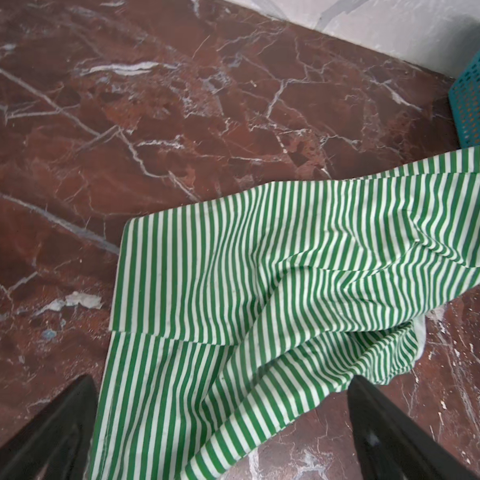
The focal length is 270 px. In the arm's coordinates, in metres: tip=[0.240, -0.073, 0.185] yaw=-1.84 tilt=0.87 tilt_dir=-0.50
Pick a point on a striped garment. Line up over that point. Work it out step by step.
Striped garment: at (280, 285)
Where the gripper would land: (172, 369)
Gap right in the picture ~ 0.104 m
Gap up in the picture ~ 0.073 m
Picture right, in the arm's axes = (cos(yaw), sin(yaw)) = (cos(-1.84), sin(-1.84)) = (-0.266, -0.964)
Picture up, in the arm's axes = (-sin(yaw), cos(yaw)) = (0.964, -0.266)
Move = gap right * picture right + gap up * picture up = 0.104 * (-0.266, -0.964) + 0.073 * (0.964, -0.266) = (0.043, -0.120) m
New position = tip + move = (0.240, -0.073) + (0.043, -0.120) = (0.283, -0.193) m
Distance to move = sqrt(0.043**2 + (-0.120)**2) = 0.127 m
Lined up before moving (within 0.02 m)? 0.127 >= 0.02, so no
